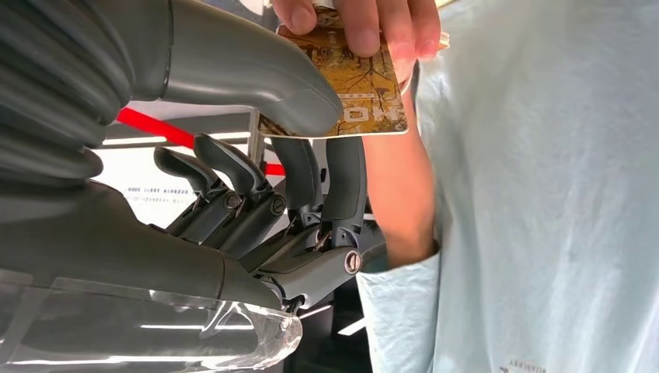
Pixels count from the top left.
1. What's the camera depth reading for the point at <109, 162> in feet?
11.0
